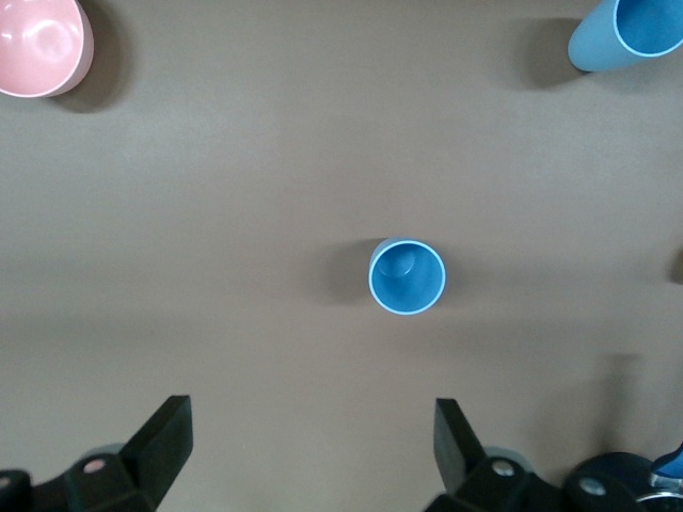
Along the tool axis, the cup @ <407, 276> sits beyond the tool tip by 35.0 centimeters.
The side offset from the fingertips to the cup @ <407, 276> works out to 9.2 centimeters right.
